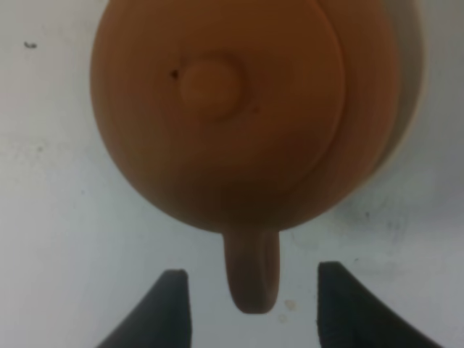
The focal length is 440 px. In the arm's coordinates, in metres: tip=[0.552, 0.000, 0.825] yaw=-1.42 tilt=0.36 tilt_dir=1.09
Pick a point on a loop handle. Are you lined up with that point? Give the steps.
Loop handle: pixel (253, 272)
Spot straight below the gripper: (248, 275)
Error right in the image ≈ 0.002 m
Error up in the image ≈ 0.001 m
Image right, in the arm's axes = (cos(yaw), sin(yaw)) = (cos(-1.42), sin(-1.42)) = (0.150, -0.989)
Image up, in the arm's axes = (-sin(yaw), cos(yaw)) = (0.989, 0.150)
Move = error right × image right + error up × image up = 0.002 × (0.150, -0.989) + 0.001 × (0.989, 0.150) = (0.001, -0.002) m
Target = tip + move = (0.552, 0.000) + (0.001, -0.002) = (0.553, -0.002) m
Distance to move = √(0.001² + (-0.002)²) = 0.002 m
Lined up (within 0.02 m)? 0.002 < 0.02, so yes
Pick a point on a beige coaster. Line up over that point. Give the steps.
Beige coaster: pixel (411, 95)
Spot straight below the gripper: (248, 275)
Error right in the image ≈ 0.045 m
Error up in the image ≈ 0.050 m
Image right, in the arm's axes = (cos(yaw), sin(yaw)) = (cos(-1.42), sin(-1.42)) = (0.150, -0.989)
Image up, in the arm's axes = (-sin(yaw), cos(yaw)) = (0.989, 0.150)
Move = error right × image right + error up × image up = 0.045 × (0.150, -0.989) + 0.050 × (0.989, 0.150) = (0.056, -0.037) m
Target = tip + move = (0.552, 0.000) + (0.056, -0.037) = (0.608, -0.037) m
Distance to move = √(0.056² + (-0.037)²) = 0.067 m
Lined up to begin with (within 0.02 m)? 0.067 ≥ 0.02, so no
